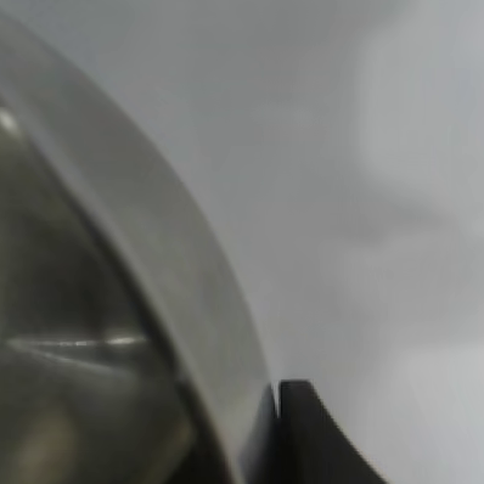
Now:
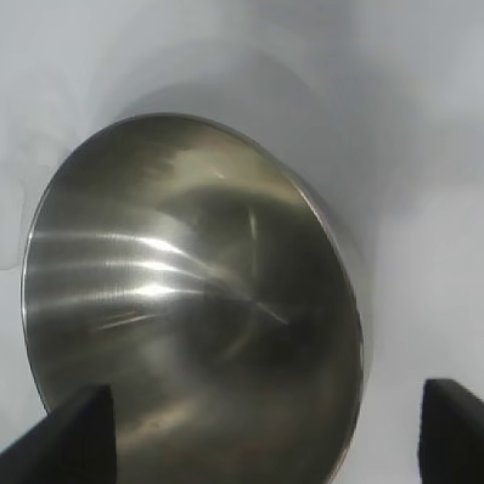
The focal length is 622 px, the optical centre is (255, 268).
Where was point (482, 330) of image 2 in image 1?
[452, 292]
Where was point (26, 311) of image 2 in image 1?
out of view
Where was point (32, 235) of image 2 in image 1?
out of view
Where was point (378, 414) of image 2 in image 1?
hidden
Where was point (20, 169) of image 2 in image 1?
out of view
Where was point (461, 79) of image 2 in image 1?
out of view
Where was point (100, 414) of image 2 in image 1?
on the gripper
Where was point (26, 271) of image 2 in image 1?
out of view
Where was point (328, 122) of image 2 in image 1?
out of view
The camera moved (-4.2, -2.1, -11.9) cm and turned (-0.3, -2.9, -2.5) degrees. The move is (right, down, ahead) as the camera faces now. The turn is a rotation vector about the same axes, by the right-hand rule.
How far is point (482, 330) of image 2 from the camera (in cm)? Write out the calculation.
In image 1: (452, 292)
Lens distortion: small
Corrected for the turn = (452, 292) rotated by (0.3, 2.9, 2.5) degrees = (486, 299)
Shift in y = 299 - 330 = -31 px
Pixels from centre = 299 - 268 = 31 px
Depth = (focal length · move down - pixels from centre · move ahead) / shift = (622 · (-2.1) - 31 · (-11.9)) / (-31) = (-1306.2 - (-368.9)) / (-31) = -937.3 / (-31) = 30.2 cm
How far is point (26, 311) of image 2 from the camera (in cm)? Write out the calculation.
In image 1: out of view, so can't triangulate
Estimated depth ≈ 33.7 cm
